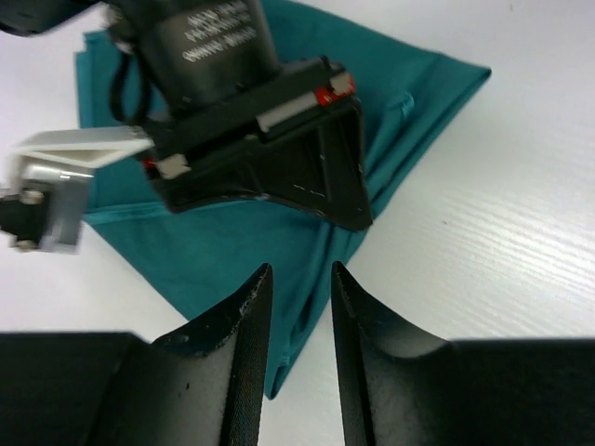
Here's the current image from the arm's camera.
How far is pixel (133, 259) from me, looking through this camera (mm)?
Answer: 289
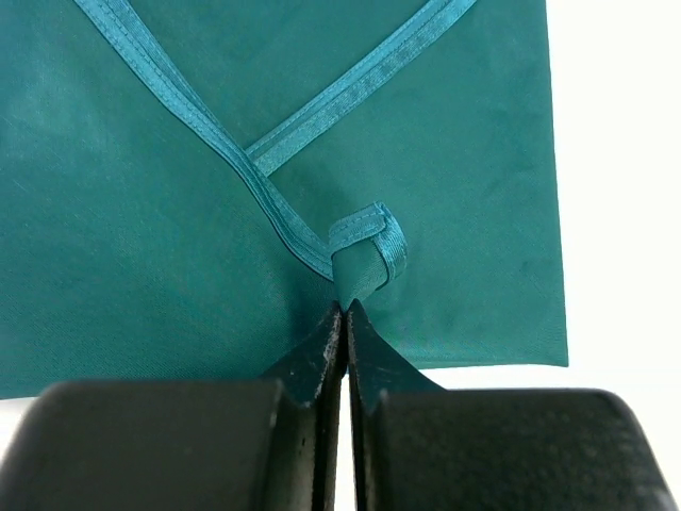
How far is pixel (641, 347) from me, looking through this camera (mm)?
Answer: 227
